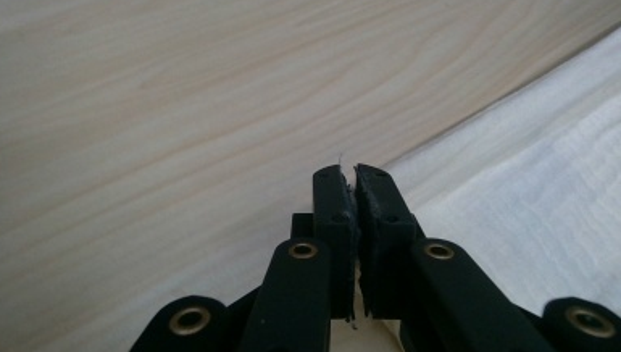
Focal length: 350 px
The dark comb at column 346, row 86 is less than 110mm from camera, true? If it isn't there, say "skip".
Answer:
skip
Locate the towel with one point. If it isn't there, say "skip".
Answer:
column 557, row 189
Let me know the depth of the spot at column 592, row 68. (Unit: mm)
Answer:
205mm
